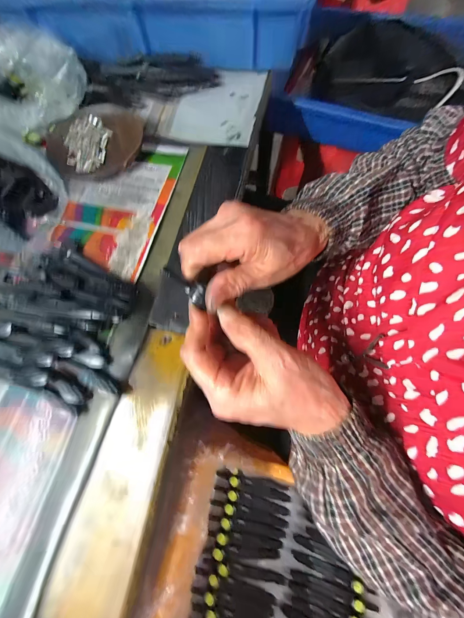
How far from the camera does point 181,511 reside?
292 mm

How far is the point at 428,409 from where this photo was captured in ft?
0.558

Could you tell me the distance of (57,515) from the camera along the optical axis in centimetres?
18.0

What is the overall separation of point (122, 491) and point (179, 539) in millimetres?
167

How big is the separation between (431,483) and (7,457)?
32.1 cm

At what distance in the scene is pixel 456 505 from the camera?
0.158m

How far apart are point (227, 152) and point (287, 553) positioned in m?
0.597

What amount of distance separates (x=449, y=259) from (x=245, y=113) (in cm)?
30.1

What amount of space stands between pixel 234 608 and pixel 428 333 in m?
0.505

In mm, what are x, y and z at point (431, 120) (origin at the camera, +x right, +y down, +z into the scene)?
(196, -185, 248)

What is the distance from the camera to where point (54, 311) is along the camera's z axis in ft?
0.709

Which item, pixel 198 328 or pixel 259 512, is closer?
pixel 198 328

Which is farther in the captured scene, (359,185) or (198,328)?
(359,185)

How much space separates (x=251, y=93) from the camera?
1.105ft

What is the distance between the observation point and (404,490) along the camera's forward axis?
0.549 ft

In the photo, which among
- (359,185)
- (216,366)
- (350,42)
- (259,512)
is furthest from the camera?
(350,42)

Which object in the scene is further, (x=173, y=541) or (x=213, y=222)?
(x=173, y=541)

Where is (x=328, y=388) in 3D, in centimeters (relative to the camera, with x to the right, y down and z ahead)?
(6.0, 5.0, 15.7)

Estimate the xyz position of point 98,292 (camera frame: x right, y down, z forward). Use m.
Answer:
(-0.119, -0.014, 0.219)

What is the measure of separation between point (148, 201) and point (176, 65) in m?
0.222

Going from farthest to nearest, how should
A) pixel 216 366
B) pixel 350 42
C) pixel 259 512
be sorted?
1. pixel 350 42
2. pixel 259 512
3. pixel 216 366

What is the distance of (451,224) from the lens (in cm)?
16.7

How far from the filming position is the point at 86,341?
0.707 ft
